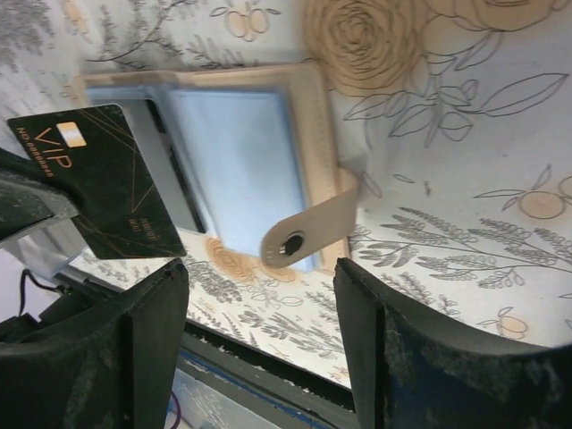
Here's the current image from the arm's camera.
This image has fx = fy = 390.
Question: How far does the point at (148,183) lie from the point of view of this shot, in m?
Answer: About 0.168 m

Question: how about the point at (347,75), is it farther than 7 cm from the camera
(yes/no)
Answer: Yes

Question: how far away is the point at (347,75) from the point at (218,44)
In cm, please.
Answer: About 5.5 cm

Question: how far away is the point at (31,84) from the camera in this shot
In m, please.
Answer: About 0.258 m

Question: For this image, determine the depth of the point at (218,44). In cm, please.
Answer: About 15.1 cm

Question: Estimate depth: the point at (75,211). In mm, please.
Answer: About 176 mm

